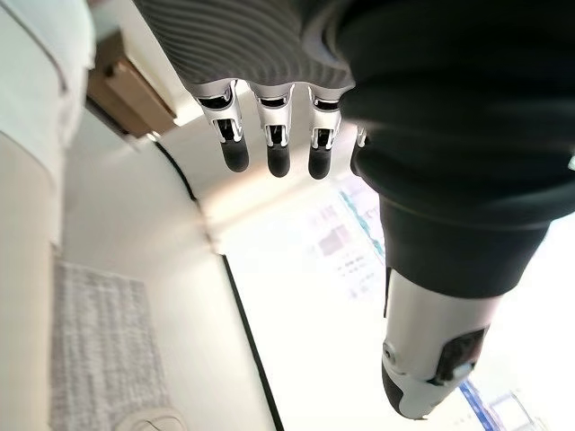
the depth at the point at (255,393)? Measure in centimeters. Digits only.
185.6

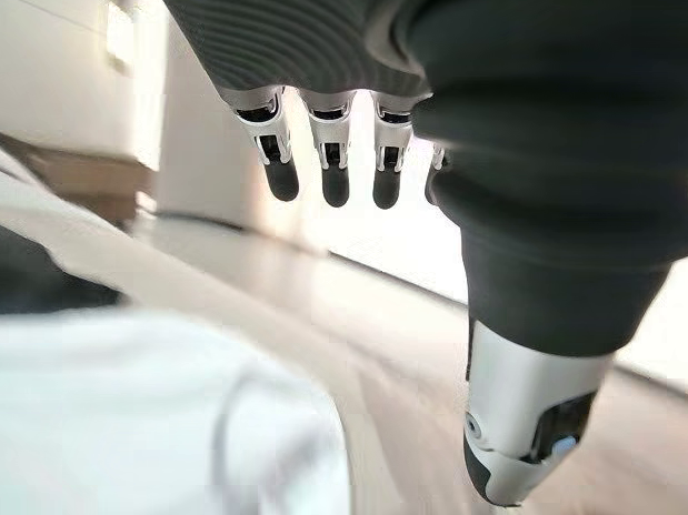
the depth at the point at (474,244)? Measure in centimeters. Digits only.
6.1

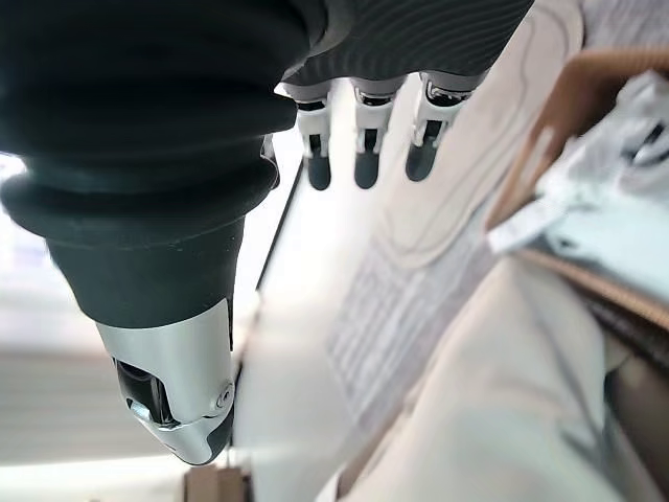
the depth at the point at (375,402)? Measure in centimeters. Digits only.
105.2

